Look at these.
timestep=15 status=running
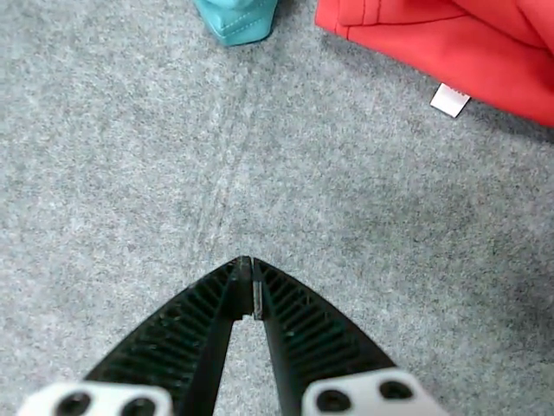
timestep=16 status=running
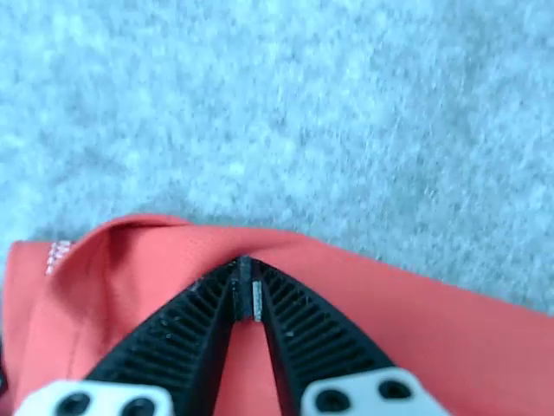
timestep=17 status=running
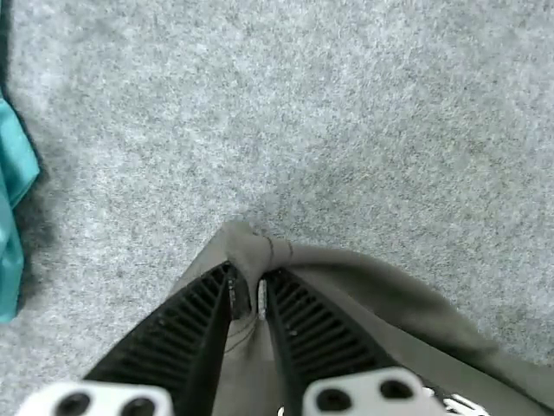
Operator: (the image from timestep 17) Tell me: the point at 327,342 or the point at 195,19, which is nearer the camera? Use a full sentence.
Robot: Between the point at 327,342 and the point at 195,19, the lens is nearest to the point at 327,342.
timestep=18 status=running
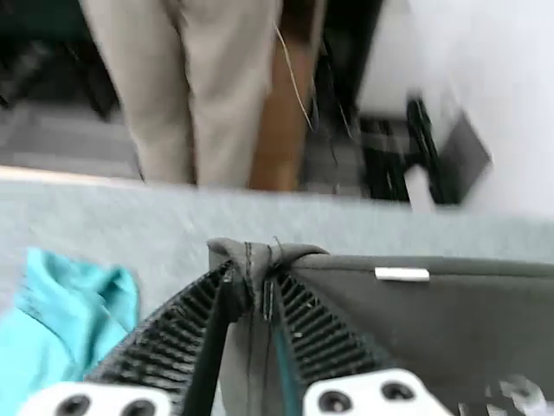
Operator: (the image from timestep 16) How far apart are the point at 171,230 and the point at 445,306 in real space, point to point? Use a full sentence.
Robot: Going straight from the point at 171,230 to the point at 445,306 covers 9 cm.
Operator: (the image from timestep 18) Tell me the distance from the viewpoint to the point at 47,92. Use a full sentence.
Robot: From where the picture was taken, the point at 47,92 is about 190 cm away.
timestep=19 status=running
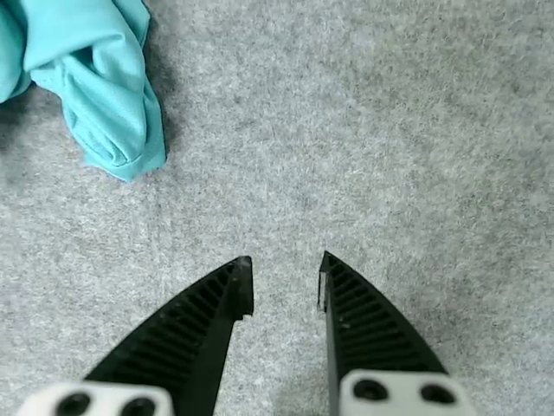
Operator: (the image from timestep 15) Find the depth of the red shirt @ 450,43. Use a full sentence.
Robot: From where the picture was taken, the red shirt @ 450,43 is about 18 cm away.
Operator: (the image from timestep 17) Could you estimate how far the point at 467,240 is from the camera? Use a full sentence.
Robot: The picture puts the point at 467,240 at a depth of 21 cm.
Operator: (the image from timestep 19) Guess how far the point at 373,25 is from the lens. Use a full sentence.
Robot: The estimated depth of the point at 373,25 from the camera is 21 cm.
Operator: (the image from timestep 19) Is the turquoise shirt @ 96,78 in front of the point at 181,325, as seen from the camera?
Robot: no
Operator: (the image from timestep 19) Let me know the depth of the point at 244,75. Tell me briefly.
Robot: The point at 244,75 is at a depth of 22 cm.
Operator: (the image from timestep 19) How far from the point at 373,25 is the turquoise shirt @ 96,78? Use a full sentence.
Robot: The turquoise shirt @ 96,78 and the point at 373,25 are 14 cm apart.
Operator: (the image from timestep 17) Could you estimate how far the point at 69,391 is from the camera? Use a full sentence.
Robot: Relative to the camera, the point at 69,391 sits at a depth of 7 cm.
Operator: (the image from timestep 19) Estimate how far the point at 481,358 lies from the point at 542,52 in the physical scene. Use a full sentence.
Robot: The Euclidean distance from the point at 542,52 to the point at 481,358 measures 19 cm.
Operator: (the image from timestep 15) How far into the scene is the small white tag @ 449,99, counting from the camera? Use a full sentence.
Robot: The range from the camera to the small white tag @ 449,99 is 20 cm.
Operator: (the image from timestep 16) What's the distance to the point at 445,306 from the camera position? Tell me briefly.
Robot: The depth of the point at 445,306 is 12 cm.
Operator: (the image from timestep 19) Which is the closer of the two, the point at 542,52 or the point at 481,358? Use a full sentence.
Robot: Between the point at 481,358 and the point at 542,52, the nearer to the camera turns out to be the point at 542,52.
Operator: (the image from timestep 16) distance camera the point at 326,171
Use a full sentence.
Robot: The range from the camera to the point at 326,171 is 12 cm.
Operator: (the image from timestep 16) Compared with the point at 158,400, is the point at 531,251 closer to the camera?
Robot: no
